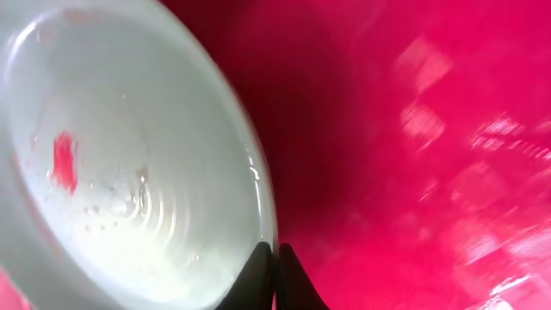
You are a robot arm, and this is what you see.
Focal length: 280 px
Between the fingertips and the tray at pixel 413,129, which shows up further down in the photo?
In the photo, the fingertips appear further down.

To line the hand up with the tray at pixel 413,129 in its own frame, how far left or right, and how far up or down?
Go 43 millimeters right and 43 millimeters up.

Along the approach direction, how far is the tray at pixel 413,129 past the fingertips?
The tray at pixel 413,129: 8 millimeters.

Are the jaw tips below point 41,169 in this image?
Yes.

